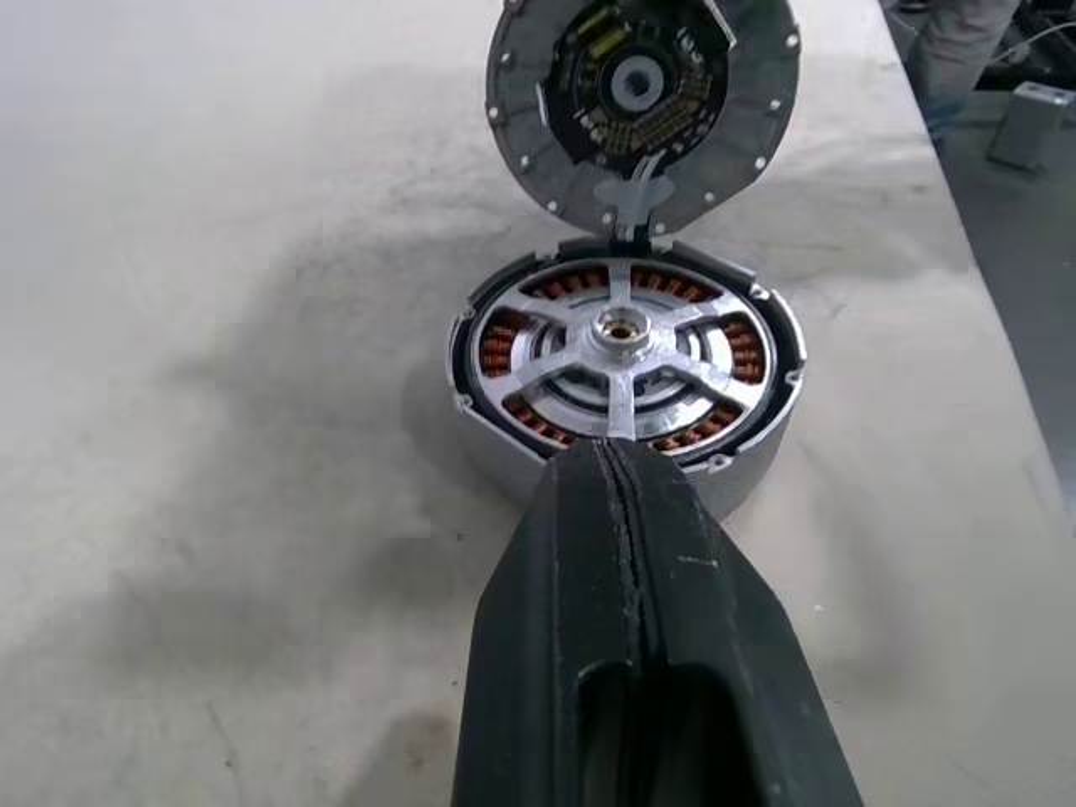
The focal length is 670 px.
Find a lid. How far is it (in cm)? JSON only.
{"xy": [643, 84], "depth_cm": 17.2}
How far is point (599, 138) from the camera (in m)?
0.180
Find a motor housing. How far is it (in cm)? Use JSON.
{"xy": [740, 471], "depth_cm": 15.0}
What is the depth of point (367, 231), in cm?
26.7
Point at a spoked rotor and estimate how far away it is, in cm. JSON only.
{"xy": [617, 332], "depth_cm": 17.2}
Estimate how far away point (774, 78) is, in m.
0.163
